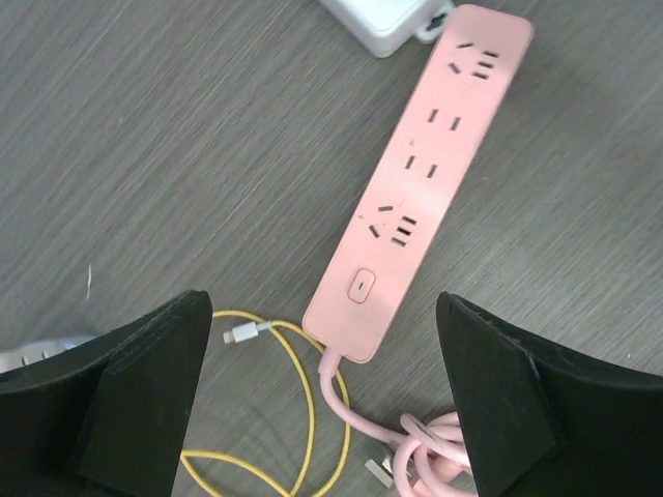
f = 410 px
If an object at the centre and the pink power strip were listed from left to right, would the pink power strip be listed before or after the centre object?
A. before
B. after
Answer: B. after
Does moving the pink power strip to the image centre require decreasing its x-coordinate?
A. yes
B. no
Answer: A. yes
